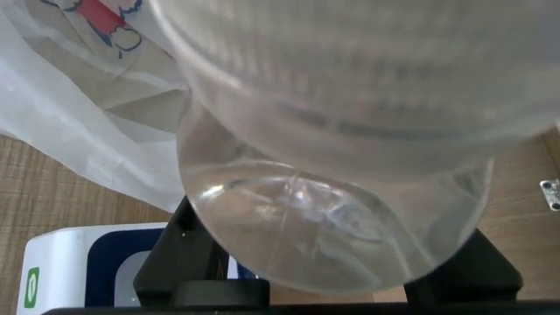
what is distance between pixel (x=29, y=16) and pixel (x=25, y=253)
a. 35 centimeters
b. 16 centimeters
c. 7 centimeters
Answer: b. 16 centimeters
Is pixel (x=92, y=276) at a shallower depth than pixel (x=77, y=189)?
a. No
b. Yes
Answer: b. Yes
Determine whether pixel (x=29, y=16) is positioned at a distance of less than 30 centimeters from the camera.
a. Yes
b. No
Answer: a. Yes
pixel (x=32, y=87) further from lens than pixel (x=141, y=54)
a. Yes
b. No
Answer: b. No
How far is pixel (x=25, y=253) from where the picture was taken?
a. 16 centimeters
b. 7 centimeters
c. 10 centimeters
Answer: a. 16 centimeters
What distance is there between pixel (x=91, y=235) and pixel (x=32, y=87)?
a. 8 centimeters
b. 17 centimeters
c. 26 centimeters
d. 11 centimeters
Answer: a. 8 centimeters
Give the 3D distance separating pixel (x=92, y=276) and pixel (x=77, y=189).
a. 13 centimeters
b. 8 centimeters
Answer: b. 8 centimeters
